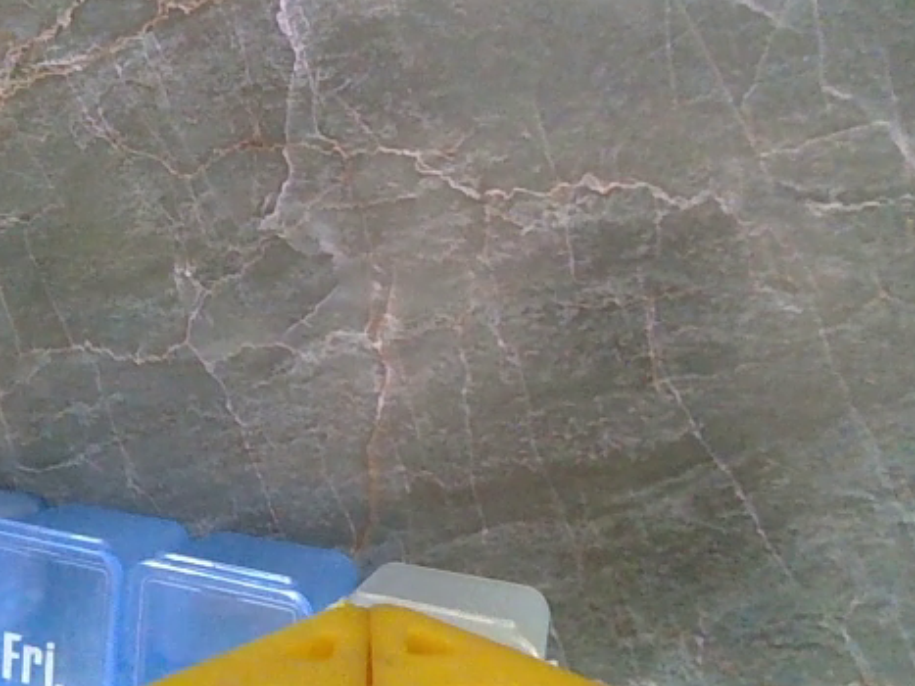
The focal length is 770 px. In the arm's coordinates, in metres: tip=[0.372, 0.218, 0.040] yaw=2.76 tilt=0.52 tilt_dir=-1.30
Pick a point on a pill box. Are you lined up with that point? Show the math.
Pill box: pixel (71, 626)
Where the gripper would land: (412, 595)
Gap right in the picture ≈ -0.048 m
Gap up in the picture ≈ -0.005 m
Picture right, in the arm's axes = (cos(yaw), sin(yaw)) = (cos(2.76), sin(2.76)) = (-0.928, 0.372)
Picture up, in the arm's axes = (-sin(yaw), cos(yaw)) = (-0.372, -0.928)
Move = gap right × picture right + gap up × picture up = -0.048 × (-0.928, 0.372) + (-0.005) × (-0.372, -0.928) = (0.046, -0.013) m
New position = tip + move = (0.372, 0.218) + (0.046, -0.013) = (0.418, 0.205) m
Distance to move = √(0.046² + (-0.013)²) = 0.048 m
Lined up (within 0.02 m)? 0.048 ≥ 0.02, so no
